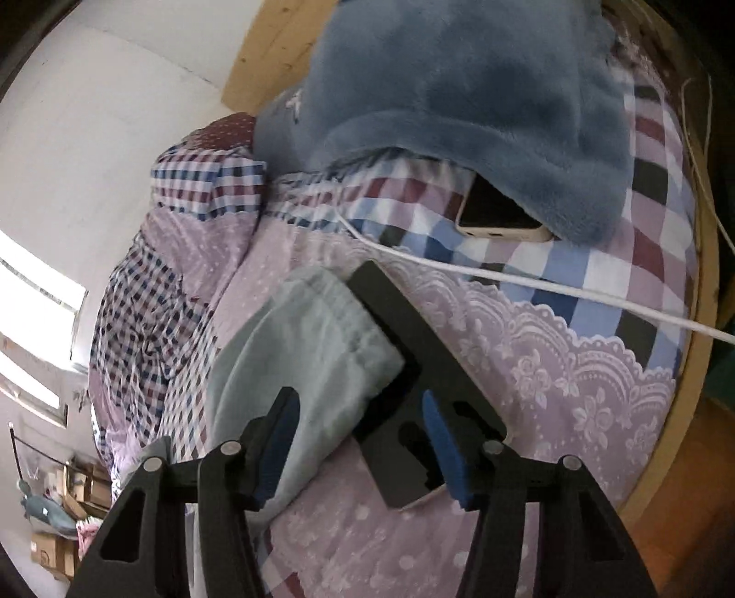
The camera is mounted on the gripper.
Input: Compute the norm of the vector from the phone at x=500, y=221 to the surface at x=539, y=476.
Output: Around 14.6 cm.
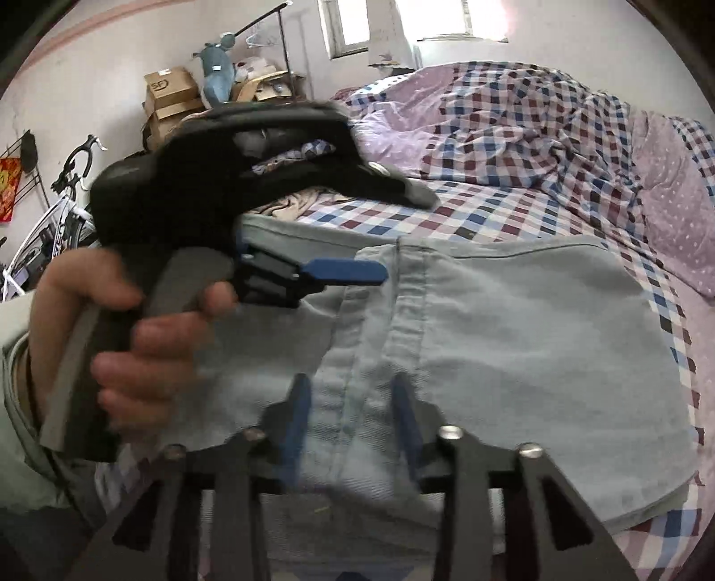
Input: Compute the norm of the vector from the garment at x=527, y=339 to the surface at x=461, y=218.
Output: Around 24.0 cm.
